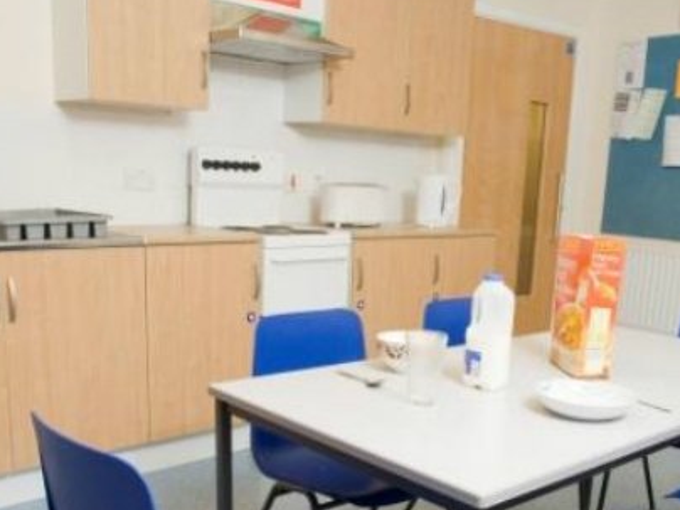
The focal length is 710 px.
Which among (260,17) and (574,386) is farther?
(260,17)

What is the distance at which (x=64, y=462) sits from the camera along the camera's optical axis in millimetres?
1144

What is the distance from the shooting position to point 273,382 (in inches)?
69.7

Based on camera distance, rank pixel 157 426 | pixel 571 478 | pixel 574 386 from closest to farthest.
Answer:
pixel 571 478 < pixel 574 386 < pixel 157 426

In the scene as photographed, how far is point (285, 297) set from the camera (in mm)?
3219

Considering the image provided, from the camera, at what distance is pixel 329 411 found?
154 centimetres

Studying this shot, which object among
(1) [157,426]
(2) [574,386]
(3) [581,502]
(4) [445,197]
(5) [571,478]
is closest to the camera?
(5) [571,478]

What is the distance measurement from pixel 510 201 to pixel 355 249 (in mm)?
1754

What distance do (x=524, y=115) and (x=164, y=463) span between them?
3.17 metres

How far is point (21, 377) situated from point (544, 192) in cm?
360

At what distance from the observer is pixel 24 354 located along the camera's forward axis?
8.59 ft

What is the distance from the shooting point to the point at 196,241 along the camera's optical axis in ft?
9.61

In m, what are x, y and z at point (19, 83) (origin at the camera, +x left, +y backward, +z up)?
(1.25, -2.97, 0.68)

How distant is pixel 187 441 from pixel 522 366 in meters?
1.75

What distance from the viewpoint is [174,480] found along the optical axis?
296cm

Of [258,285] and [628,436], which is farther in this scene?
[258,285]

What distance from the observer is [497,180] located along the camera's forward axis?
15.4ft

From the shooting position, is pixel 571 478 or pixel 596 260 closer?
pixel 571 478

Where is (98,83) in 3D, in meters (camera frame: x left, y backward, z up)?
(0.90, -2.84, 0.65)

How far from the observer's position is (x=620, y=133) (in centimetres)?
473

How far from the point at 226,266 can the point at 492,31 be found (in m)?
2.51

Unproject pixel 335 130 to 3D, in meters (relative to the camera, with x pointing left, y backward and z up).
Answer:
(-0.01, -3.95, 0.68)

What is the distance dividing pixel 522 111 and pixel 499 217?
2.39 feet
